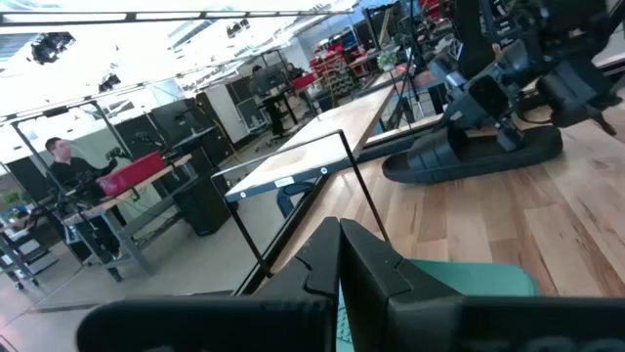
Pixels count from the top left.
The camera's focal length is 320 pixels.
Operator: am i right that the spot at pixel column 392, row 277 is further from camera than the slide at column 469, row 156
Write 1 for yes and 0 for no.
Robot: 0
